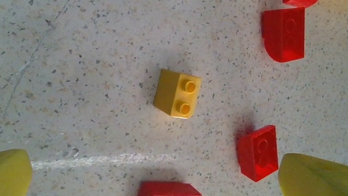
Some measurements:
| end effector approach distance the yellow lego at x=177, y=93 | 3 in |
| lateral correction for the yellow lego at x=177, y=93 | Right |
